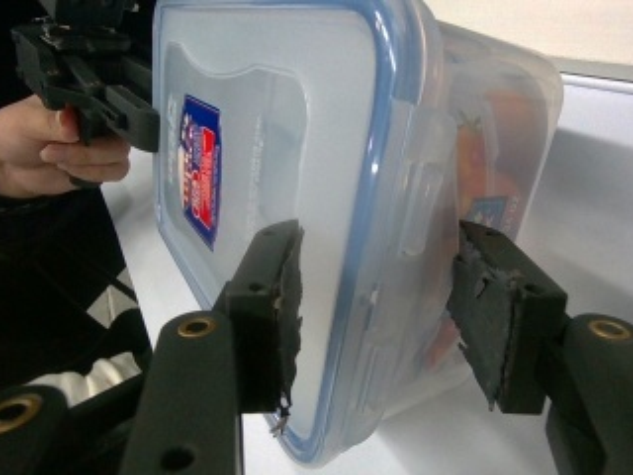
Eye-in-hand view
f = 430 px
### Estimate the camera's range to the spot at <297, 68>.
The depth is 10.8 cm.

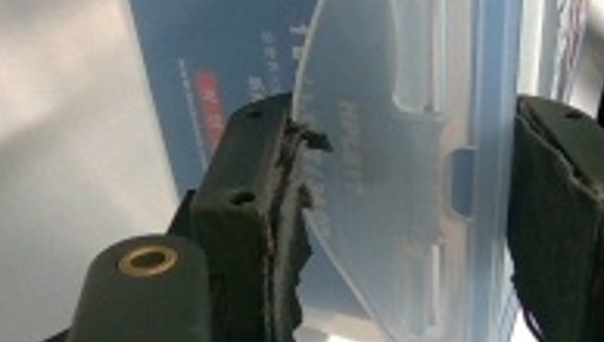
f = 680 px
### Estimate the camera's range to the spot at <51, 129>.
The depth is 14.9 cm.

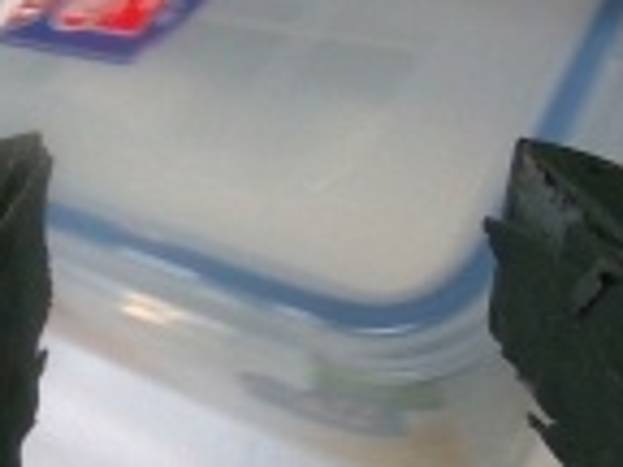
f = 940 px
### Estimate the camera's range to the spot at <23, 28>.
The depth is 20.0 cm.

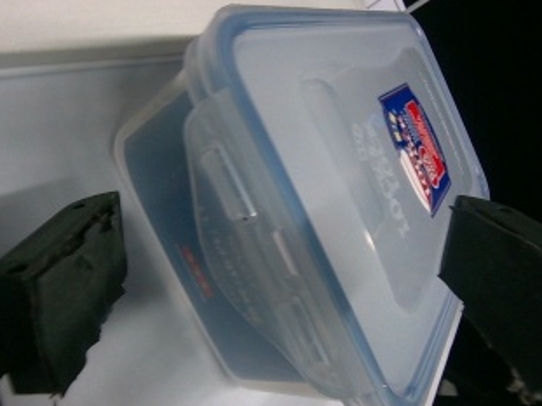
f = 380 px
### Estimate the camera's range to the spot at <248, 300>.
The depth is 11.1 cm.

